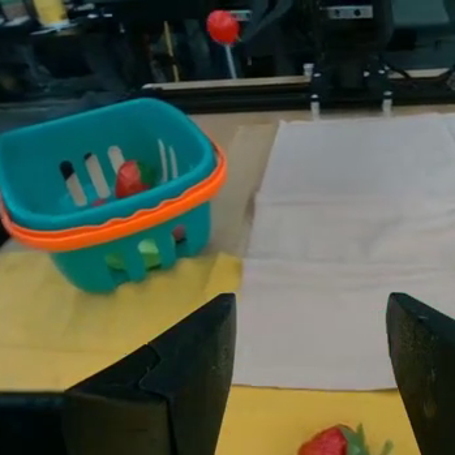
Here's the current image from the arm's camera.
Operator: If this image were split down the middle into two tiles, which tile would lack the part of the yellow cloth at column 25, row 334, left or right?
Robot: right
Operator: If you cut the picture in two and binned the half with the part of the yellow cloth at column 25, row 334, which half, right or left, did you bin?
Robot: left
